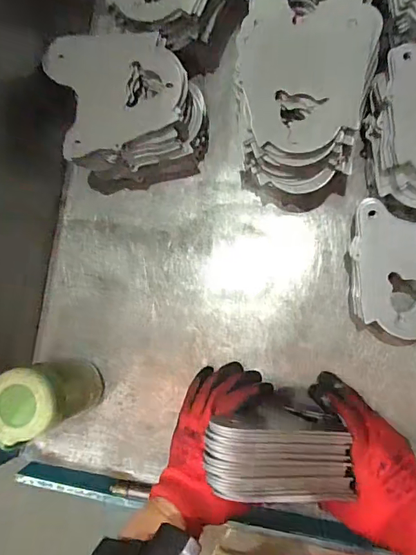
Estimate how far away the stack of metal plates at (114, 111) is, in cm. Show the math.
Edge pixels: (45, 74), (187, 74)
Real size: about 15.9 cm
Size in pixels = 187 - 45 = 142 px
Focal length: about 440 px
Distance = focal length * real size / size in pixels = 440 * 15.9 / 142 = 49.3 cm
